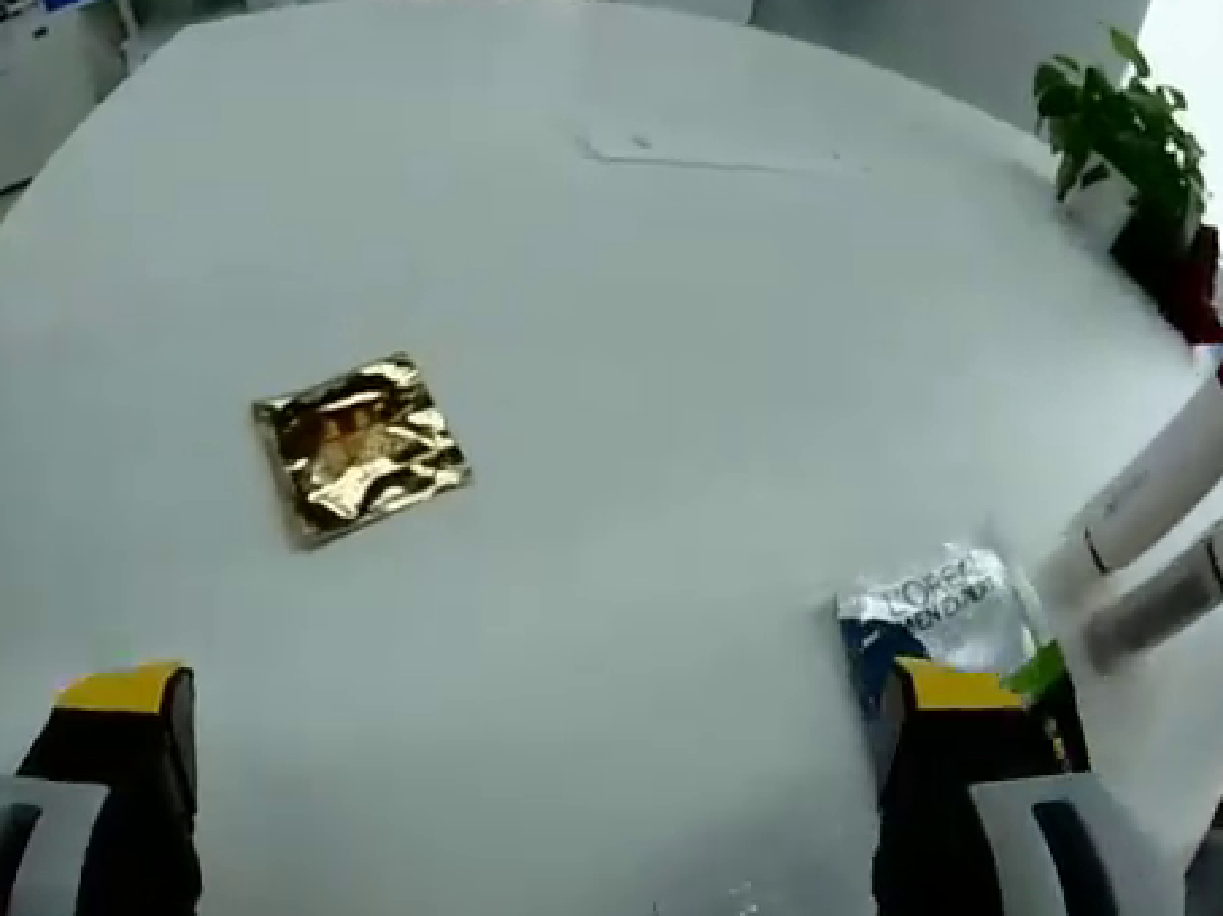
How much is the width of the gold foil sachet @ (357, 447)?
6.2 cm

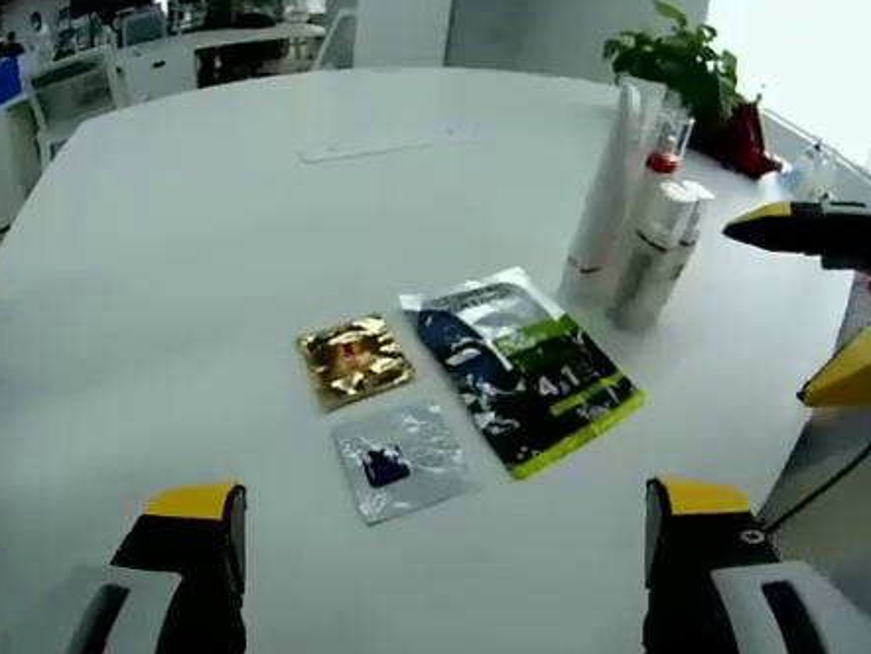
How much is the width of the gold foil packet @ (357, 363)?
6.0 cm

